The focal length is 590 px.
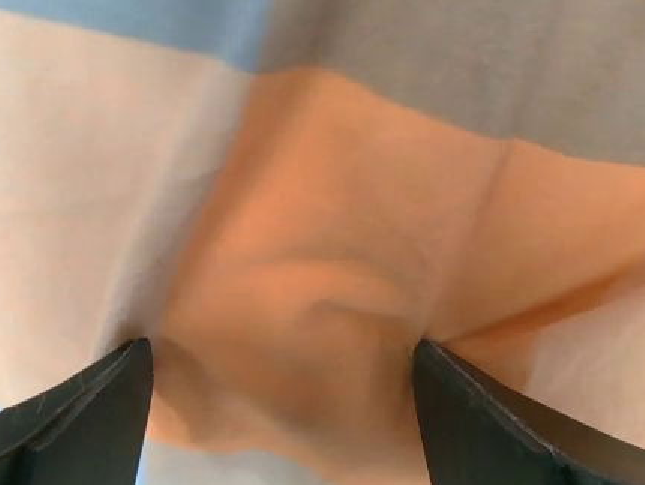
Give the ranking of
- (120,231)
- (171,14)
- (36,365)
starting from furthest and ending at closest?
1. (36,365)
2. (120,231)
3. (171,14)

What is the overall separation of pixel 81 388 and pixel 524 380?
101 millimetres

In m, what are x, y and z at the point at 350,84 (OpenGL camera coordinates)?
(0.005, 0.031, -0.121)

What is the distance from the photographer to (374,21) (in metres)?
0.113

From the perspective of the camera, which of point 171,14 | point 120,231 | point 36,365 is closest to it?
point 171,14

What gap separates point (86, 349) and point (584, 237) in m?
0.127

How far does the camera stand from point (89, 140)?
0.133 metres

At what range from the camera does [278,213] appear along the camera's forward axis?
133 millimetres

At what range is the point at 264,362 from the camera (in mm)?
149

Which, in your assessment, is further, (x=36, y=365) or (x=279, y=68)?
(x=36, y=365)

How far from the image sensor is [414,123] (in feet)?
0.397

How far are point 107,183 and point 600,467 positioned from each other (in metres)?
0.114

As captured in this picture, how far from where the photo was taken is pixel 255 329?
146 millimetres

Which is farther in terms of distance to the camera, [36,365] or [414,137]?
[36,365]

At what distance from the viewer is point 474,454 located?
101 mm

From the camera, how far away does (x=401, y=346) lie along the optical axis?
146 millimetres

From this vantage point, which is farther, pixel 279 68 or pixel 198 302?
pixel 198 302

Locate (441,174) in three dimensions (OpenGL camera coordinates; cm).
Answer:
(2.4, 1.4, -12.4)

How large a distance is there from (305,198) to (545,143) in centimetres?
5.0

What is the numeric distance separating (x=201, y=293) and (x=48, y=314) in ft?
0.147

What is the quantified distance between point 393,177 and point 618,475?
73 mm

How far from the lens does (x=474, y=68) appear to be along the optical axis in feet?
0.375

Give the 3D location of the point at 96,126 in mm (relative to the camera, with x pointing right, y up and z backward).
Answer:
(-51, 26, -131)
